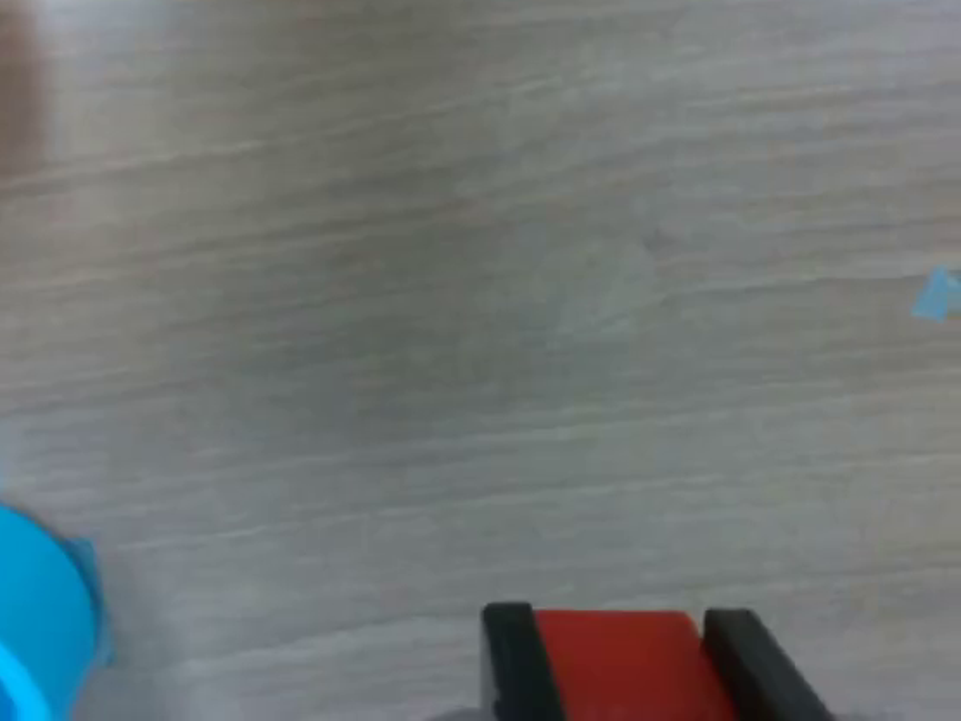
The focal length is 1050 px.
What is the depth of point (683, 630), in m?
0.159
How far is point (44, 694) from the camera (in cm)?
25.8
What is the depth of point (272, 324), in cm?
31.1
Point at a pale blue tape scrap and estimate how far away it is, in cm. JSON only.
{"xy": [939, 298], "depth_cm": 32.1}
